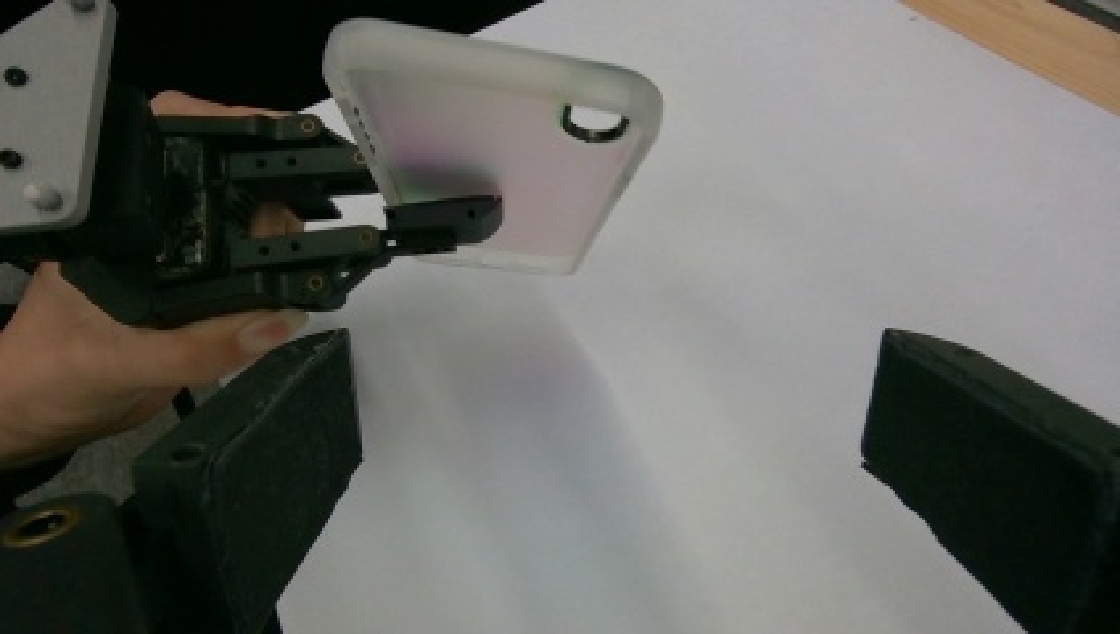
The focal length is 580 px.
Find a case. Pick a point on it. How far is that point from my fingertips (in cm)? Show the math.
Where the fingertips would meet: at (603, 349), depth ≈ 11.2 cm
Case: at (495, 159), depth ≈ 16.6 cm
Forward = object depth − fingertip depth = 16.6 − 11.2 = 5.4 cm
Right of the fingertips ≈ -2.7 cm
Down from the fingertips ≈ -5.2 cm
Distance = √(forward² + right² + down²) = √(5.4² + (-2.7)² + (-5.2)²) = 8.0 cm
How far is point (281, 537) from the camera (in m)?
0.071
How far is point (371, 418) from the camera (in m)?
0.288
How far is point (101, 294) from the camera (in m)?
0.173
